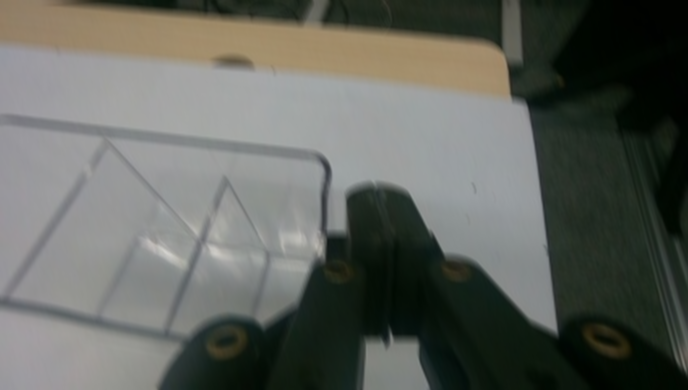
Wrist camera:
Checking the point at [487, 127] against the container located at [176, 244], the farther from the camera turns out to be the point at [487, 127].
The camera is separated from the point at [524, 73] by 119.4 cm.
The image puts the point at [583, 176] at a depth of 98.2 cm.
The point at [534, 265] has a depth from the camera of 20.2 cm.
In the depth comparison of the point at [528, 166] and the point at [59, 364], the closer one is the point at [59, 364].
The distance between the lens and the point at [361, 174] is 23.9 cm.
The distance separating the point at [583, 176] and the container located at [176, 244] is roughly 109.6 cm.
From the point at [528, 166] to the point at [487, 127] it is 4.0 cm.
